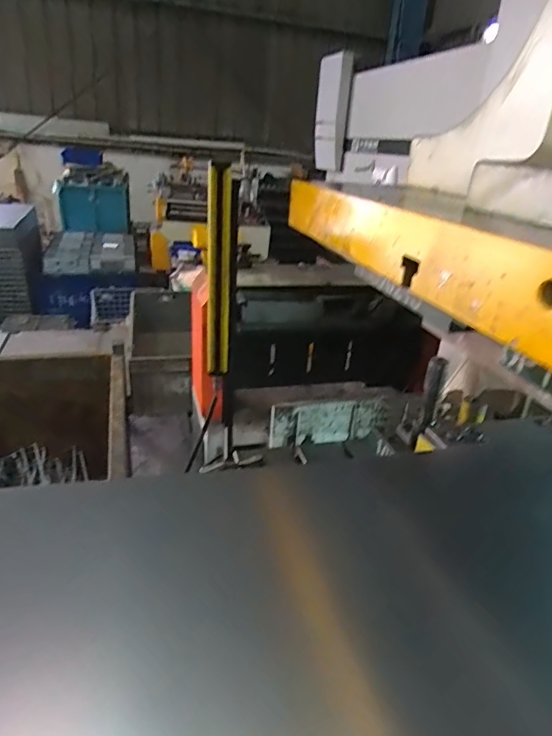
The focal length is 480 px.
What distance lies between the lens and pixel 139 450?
265.1 centimetres

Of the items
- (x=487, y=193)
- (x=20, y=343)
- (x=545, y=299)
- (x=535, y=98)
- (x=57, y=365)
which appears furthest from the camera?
(x=20, y=343)

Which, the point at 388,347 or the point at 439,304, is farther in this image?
the point at 388,347

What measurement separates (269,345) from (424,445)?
714 mm

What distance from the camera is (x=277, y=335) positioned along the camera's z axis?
1.48 meters

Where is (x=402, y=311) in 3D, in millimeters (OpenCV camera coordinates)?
(401, -179, 1514)

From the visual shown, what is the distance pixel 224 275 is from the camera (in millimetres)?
1155

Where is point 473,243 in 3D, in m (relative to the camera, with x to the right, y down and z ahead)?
(0.190, -0.119, 0.457)

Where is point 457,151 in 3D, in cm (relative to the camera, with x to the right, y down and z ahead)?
(31.5, -37.5, 82.8)

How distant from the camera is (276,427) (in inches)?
53.08

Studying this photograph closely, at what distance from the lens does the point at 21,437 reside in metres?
1.94

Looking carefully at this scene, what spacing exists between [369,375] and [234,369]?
1.654 ft

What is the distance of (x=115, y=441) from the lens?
1430 mm

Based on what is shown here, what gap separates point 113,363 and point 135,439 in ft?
3.32

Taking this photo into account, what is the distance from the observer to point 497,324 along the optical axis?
0.44m

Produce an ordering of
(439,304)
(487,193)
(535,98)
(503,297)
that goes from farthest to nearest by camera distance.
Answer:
(535,98) > (487,193) > (439,304) > (503,297)

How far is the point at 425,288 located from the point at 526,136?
0.39 metres

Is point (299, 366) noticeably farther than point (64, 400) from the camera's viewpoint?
No

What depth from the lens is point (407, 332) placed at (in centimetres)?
156.7

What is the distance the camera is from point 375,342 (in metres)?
1.58

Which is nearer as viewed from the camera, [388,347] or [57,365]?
[388,347]

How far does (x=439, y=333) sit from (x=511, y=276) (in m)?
1.24

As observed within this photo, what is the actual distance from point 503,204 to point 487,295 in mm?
198
